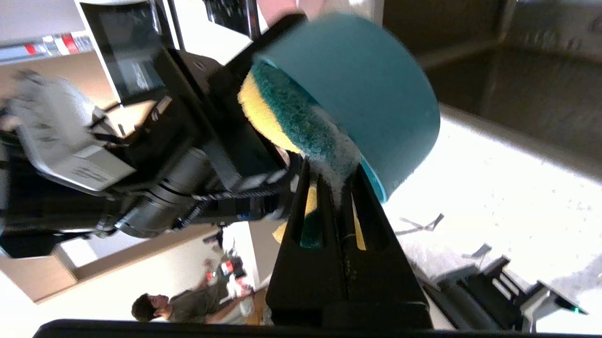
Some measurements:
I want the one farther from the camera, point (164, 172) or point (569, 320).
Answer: point (569, 320)
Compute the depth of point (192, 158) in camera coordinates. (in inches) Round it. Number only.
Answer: 8
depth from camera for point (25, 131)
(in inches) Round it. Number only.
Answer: 7
